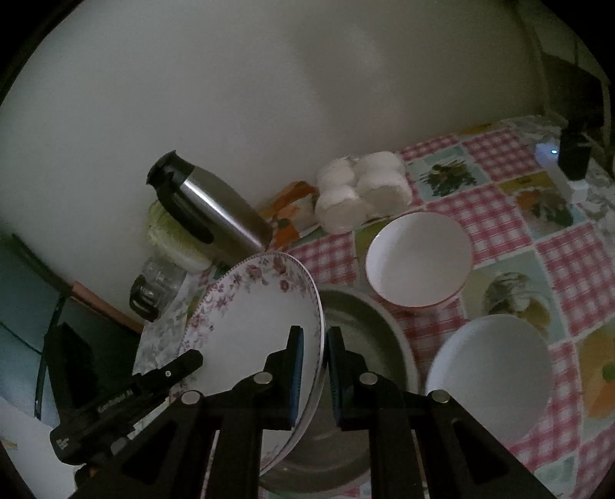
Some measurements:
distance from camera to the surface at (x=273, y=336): 6.6 inches
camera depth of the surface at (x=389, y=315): 8.1 inches
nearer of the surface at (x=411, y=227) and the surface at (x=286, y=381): the surface at (x=286, y=381)
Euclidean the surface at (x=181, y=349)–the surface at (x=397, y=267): 10.2 inches
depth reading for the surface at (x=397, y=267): 10.5 inches
